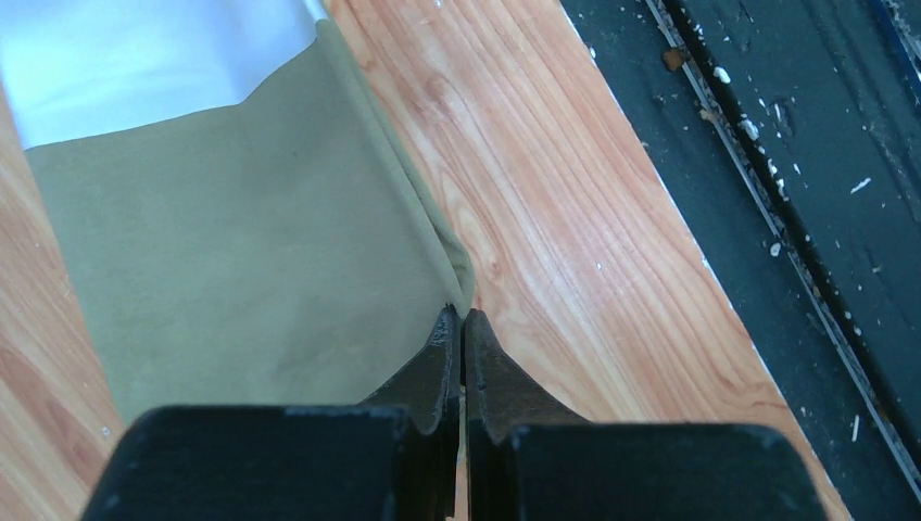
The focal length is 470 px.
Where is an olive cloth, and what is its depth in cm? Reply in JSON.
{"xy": [266, 259], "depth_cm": 18.2}
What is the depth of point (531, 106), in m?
0.181
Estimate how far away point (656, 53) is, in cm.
19.9
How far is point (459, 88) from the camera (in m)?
0.180
